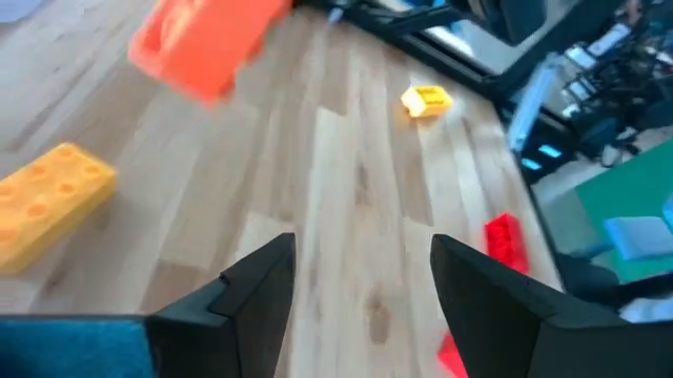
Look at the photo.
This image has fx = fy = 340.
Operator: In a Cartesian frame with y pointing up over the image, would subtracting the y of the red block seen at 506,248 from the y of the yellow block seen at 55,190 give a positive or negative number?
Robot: positive
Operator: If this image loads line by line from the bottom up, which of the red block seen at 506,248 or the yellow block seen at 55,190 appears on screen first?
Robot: the red block
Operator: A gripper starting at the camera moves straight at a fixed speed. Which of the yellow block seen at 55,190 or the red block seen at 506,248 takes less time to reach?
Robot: the yellow block
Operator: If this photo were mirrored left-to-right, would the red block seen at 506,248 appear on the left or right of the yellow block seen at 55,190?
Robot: left
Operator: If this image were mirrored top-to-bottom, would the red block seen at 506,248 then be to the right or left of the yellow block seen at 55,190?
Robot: right
